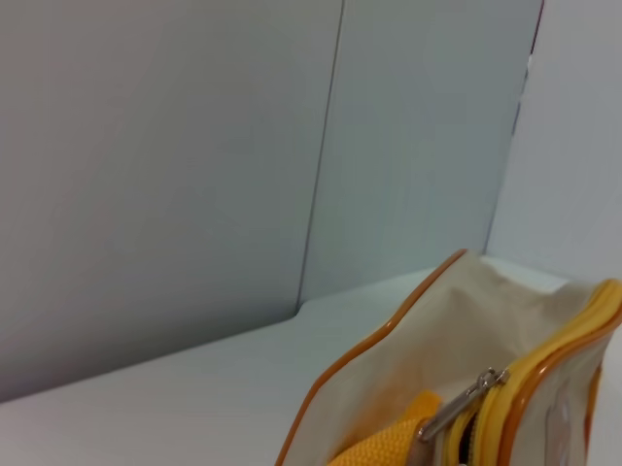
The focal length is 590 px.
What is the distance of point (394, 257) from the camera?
2.272ft

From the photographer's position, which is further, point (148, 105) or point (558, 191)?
point (558, 191)

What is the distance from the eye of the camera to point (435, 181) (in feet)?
2.362

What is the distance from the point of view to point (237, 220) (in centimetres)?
48.1

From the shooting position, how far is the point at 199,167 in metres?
0.436

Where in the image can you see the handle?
(383, 449)

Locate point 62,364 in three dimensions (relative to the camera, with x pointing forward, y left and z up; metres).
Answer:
(0.394, 0.160, -0.085)

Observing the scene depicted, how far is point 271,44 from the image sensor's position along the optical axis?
0.458 m

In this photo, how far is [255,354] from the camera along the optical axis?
0.455 meters

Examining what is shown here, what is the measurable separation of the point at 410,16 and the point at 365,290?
283 mm

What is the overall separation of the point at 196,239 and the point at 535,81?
58.9 centimetres

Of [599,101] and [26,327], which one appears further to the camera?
[599,101]

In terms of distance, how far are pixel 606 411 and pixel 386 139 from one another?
1.040 ft

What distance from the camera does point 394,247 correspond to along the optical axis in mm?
686

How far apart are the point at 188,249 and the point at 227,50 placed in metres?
0.149

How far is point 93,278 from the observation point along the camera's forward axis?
0.395 meters

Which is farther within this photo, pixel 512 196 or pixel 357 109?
pixel 512 196

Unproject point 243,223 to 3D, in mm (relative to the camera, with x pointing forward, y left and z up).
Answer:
(487, 50, 10)
